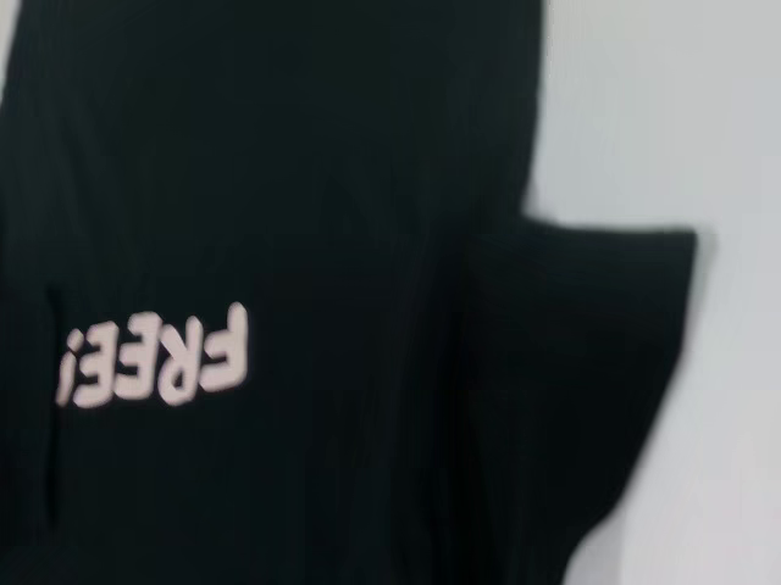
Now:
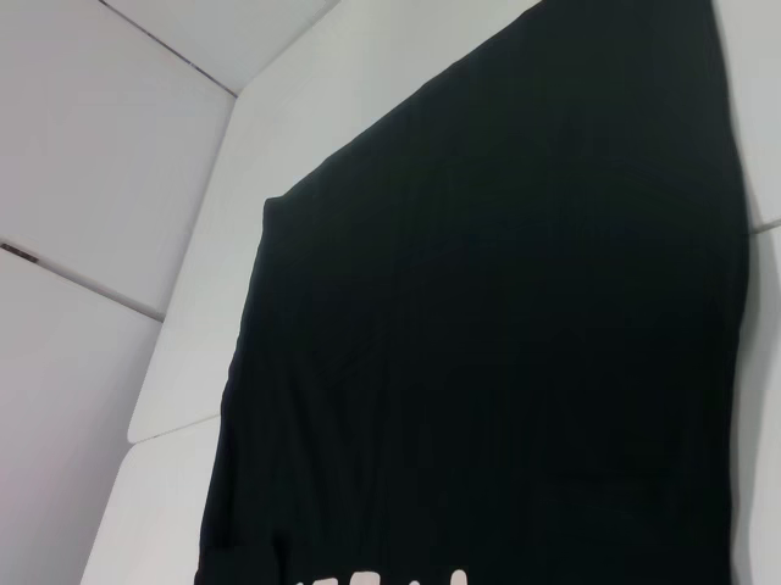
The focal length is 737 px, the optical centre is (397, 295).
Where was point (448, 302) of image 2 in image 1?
[231, 44]
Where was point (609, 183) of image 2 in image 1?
out of view
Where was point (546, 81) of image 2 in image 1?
out of view
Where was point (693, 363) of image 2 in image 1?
[459, 101]
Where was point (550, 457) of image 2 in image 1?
[325, 195]
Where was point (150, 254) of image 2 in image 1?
out of view
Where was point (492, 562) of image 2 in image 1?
[265, 294]
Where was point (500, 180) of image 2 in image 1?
out of view
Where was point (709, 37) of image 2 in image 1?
out of view
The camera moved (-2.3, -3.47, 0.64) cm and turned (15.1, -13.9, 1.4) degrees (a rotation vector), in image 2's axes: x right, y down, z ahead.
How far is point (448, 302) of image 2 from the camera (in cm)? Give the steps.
In image 1: (231, 44)
Lens distortion: small
Without the rotation = (231, 44) rotated by (-15.1, 13.9, -1.4) degrees = (414, 253)
Shift in y = 253 - 302 = -49 px
Pixels from centre = 253 - 295 = -42 px
Depth = (focal length * move down - pixels from centre * move ahead) / shift = (737 * (-3.47) - (-42) * 0.64) / (-49) = (-2557.39 - (-26.88)) / (-49) = -2530.51 / (-49) = 51.6 cm
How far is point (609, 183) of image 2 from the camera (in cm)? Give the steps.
In image 1: out of view, so can't triangulate
Depth ~ 45.9 cm
